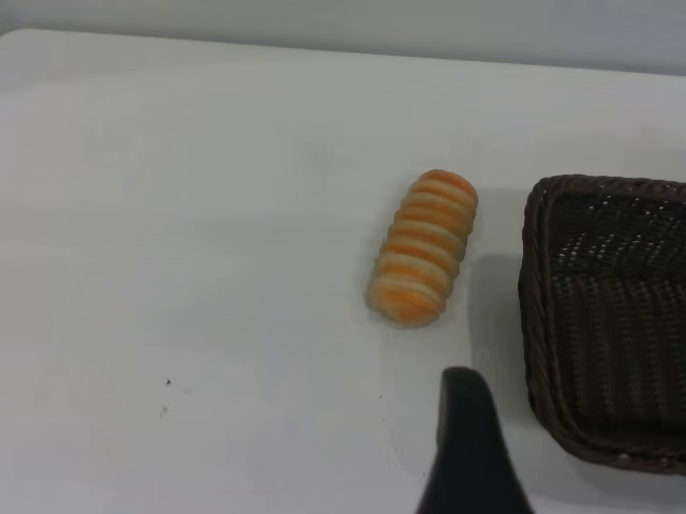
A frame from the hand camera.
Looking at this photo, what's the depth of the spot at pixel (392, 423)? (in inches)
Answer: It's about 18.8 inches away.
please estimate depth for the bread at (421, 248)
(in inches)
Answer: I'd estimate 20.1 inches.
The spot at pixel (15, 78) from the bread at (421, 248), distance? (in inches)
Answer: Just about 16.4 inches.
Distance from the basket at (611, 321) to the spot at pixel (203, 494)? (in inches)
Answer: 13.2 inches or so.
